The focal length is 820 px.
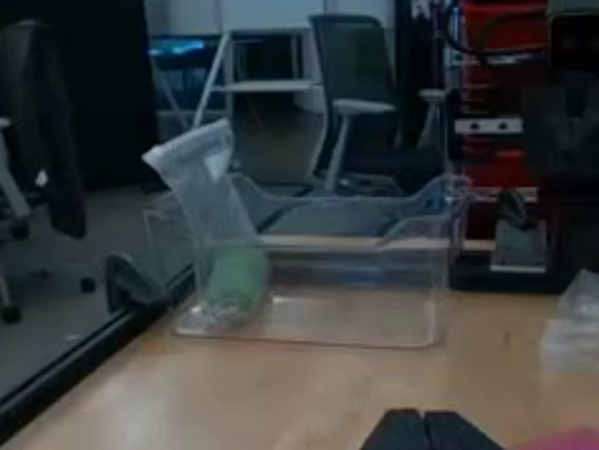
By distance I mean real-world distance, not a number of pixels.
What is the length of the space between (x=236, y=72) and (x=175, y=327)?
15.060 feet

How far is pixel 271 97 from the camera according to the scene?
5.149 m

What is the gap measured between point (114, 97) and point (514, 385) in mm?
4391

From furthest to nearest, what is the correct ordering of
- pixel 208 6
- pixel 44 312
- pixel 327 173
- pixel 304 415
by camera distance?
pixel 208 6 > pixel 327 173 > pixel 44 312 > pixel 304 415

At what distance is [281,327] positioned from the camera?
0.676 meters

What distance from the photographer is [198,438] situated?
50.2 cm

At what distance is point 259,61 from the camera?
5.130 m

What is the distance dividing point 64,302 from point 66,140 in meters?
0.619

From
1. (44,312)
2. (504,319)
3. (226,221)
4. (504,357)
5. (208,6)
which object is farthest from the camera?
(208,6)

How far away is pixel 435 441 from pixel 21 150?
10.619 feet

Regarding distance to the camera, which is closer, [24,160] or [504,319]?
[504,319]

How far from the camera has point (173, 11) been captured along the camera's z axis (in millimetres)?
5177

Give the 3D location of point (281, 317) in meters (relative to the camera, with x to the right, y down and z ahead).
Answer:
(-0.014, 0.079, 0.697)

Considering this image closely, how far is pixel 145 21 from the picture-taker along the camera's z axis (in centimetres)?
486.1

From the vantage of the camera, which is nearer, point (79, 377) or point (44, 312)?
point (79, 377)

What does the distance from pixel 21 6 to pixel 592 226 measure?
4.176 meters

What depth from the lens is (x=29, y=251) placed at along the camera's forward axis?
390.1 centimetres

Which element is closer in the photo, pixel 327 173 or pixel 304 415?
pixel 304 415

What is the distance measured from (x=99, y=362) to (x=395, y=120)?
106.17 inches

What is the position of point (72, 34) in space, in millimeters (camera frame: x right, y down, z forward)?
(-1199, -1001, 4540)

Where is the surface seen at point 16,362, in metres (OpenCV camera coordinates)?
(-0.902, 0.444, 2.641)

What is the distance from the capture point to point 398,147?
10.910 feet

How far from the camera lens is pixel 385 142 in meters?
3.338
